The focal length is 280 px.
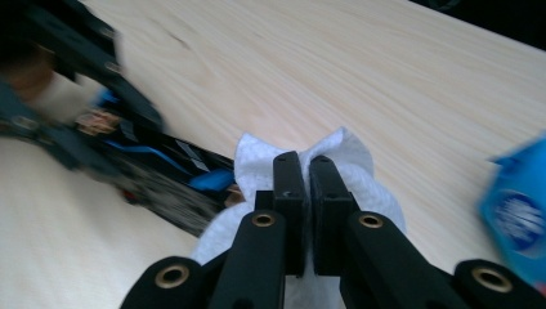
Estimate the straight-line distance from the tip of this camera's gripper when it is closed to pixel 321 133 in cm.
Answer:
12.6

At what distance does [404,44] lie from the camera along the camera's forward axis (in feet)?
1.105

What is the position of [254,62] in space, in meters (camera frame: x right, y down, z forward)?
(-0.019, -0.098, 0.297)

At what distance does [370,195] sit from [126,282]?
137 mm

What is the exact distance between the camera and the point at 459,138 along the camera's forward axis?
9.20 inches

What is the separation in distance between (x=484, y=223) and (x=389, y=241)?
0.556ft

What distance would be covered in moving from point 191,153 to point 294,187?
0.249ft

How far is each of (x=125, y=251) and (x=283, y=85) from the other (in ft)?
0.630

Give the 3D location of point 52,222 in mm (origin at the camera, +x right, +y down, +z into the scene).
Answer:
(-137, 42, 173)

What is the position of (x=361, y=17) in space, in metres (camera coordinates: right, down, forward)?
(0.121, -0.187, 0.380)

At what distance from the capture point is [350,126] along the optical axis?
0.239 metres

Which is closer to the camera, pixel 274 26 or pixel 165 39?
pixel 165 39

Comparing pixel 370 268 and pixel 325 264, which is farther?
pixel 325 264

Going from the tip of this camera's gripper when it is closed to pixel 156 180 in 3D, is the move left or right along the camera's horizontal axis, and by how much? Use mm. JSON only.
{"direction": "left", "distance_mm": 69}

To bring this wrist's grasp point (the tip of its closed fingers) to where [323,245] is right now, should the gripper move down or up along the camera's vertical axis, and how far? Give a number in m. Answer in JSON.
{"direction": "down", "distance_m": 0.018}

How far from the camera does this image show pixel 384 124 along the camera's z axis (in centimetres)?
24.2

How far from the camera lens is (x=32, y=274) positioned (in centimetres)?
15.3

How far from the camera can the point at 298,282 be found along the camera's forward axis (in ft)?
0.267

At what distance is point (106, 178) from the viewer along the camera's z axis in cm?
15.0

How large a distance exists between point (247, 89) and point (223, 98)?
2.6 centimetres

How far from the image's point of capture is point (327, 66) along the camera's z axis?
298mm

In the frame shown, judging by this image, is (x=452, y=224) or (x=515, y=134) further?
(x=515, y=134)

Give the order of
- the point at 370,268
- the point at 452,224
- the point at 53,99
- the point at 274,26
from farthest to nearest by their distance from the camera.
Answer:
the point at 274,26 > the point at 53,99 > the point at 452,224 > the point at 370,268

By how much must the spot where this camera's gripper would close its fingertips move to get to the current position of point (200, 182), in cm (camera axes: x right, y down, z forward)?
(-4.0, 0.5, 0.9)

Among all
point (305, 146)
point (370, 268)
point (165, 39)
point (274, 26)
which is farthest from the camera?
point (274, 26)

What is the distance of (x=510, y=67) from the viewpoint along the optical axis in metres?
0.311
